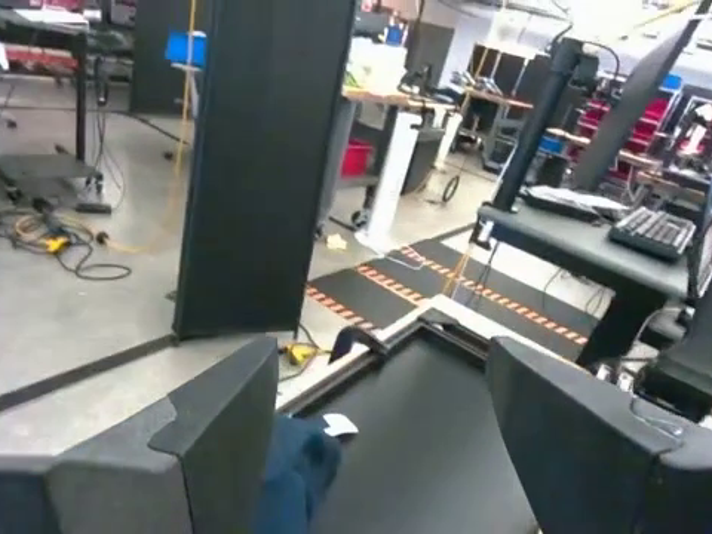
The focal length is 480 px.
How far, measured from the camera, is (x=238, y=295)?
78.75 inches

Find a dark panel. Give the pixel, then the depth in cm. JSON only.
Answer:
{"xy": [263, 149], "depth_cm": 171.7}

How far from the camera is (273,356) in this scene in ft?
0.33

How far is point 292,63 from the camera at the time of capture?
1.62m

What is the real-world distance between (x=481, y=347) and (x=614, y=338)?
1.351 feet

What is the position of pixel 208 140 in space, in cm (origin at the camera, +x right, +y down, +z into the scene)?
(-49.4, -42.3, 158.8)

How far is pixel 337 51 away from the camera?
5.545ft

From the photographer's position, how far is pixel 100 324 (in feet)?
6.55

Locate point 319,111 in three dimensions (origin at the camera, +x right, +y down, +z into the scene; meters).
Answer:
(-0.136, -0.572, 1.775)

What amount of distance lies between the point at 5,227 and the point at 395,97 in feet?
7.97

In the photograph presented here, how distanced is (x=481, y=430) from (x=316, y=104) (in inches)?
54.96

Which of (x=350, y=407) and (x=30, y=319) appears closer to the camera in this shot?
(x=350, y=407)

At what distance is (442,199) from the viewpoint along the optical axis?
4998 millimetres

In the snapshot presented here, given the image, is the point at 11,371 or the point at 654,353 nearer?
the point at 654,353

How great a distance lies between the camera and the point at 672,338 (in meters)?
0.93

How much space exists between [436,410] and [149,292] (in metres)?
1.96

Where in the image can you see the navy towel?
(301, 473)

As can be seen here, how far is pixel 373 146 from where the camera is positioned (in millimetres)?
3587
